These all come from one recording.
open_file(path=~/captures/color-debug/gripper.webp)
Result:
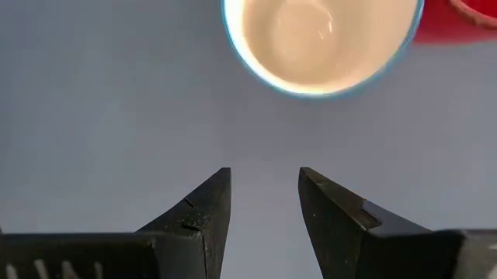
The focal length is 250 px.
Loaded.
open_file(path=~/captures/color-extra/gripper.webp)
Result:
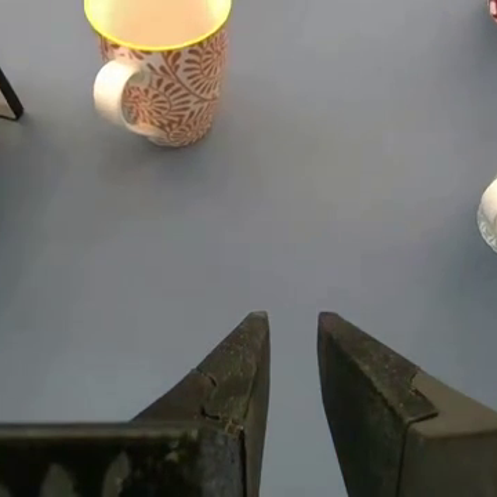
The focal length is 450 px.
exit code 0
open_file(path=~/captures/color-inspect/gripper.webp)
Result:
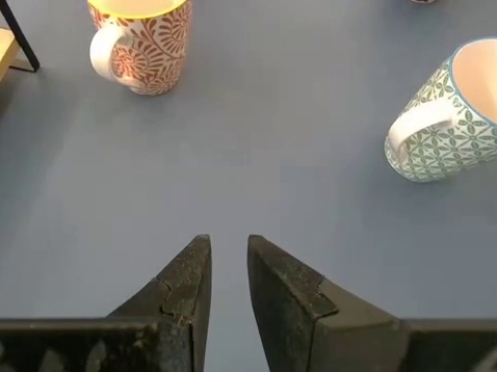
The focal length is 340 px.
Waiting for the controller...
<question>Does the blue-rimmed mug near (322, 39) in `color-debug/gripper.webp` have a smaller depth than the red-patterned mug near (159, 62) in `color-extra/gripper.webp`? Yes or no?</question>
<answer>yes</answer>
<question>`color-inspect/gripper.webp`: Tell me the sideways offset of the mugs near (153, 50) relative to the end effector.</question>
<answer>49 millimeters left</answer>
